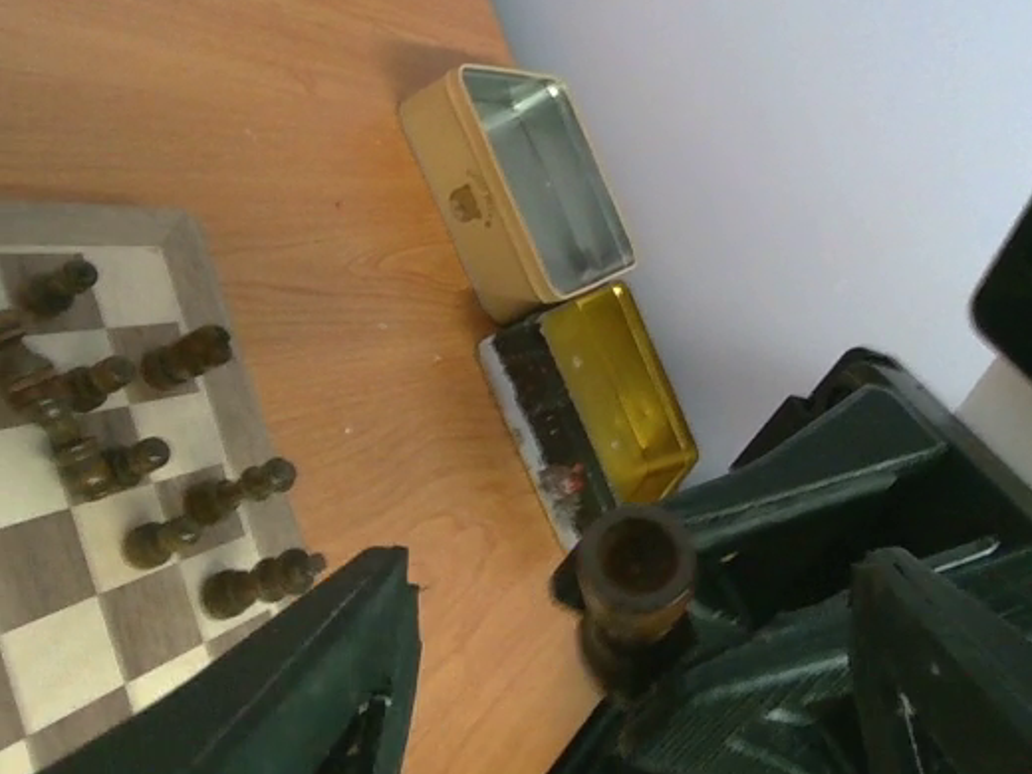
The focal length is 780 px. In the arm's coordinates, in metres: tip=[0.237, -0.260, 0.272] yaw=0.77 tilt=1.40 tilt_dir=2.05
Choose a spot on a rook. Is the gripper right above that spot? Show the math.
Rook: pixel (636, 566)
Going straight down, the gripper lands at: (635, 597)
Offset right in the image ≈ -0.007 m
Offset up in the image ≈ 0.000 m
Image right, in the arm's axes = (cos(yaw), sin(yaw)) = (cos(0.77), sin(0.77)) = (0.718, 0.696)
Image up, in the arm's axes = (-sin(yaw), cos(yaw)) = (-0.696, 0.718)
Move = offset right · image right + offset up · image up = -0.007 · (0.718, 0.696) + 0.000 · (-0.696, 0.718) = (-0.005, -0.005) m
Target = tip + move = (0.237, -0.260) + (-0.005, -0.005) = (0.232, -0.265) m
Distance to move = √((-0.005)² + (-0.005)²) = 0.007 m
Lined up (within 0.02 m)? 0.007 < 0.02, so yes
